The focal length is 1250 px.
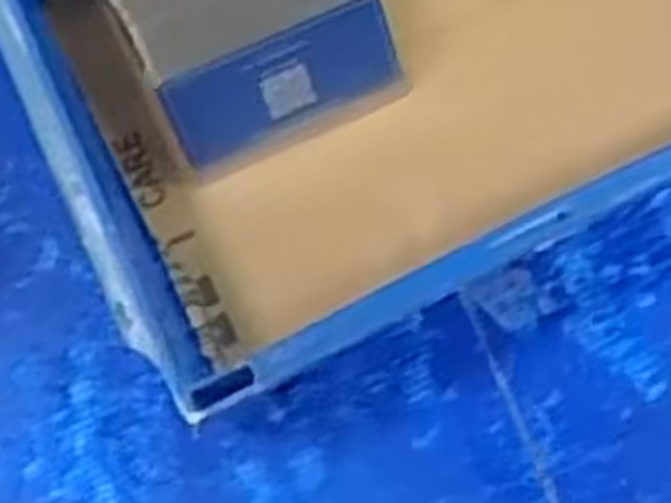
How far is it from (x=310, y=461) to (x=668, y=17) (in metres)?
0.225

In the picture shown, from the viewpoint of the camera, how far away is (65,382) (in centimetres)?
49.9

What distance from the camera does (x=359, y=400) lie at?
489mm

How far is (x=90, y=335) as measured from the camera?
0.501m

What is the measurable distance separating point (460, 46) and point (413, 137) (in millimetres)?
43

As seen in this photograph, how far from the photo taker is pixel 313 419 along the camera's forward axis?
0.488 metres

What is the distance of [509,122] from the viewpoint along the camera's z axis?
49.3cm

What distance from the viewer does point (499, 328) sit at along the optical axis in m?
0.488

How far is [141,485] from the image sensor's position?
19.19 inches

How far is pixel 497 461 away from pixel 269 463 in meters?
0.087

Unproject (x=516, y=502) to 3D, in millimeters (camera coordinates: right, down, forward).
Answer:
(68, 94, 474)

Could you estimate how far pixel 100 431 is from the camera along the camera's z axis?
49.3 cm

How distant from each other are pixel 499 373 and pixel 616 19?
0.150m

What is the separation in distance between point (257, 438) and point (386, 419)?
0.163ft

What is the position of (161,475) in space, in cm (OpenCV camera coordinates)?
(-6.6, 8.5, 48.8)

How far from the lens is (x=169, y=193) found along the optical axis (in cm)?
49.3

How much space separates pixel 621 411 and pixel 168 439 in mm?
174

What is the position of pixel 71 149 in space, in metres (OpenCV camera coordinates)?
(-0.094, -0.037, 0.451)
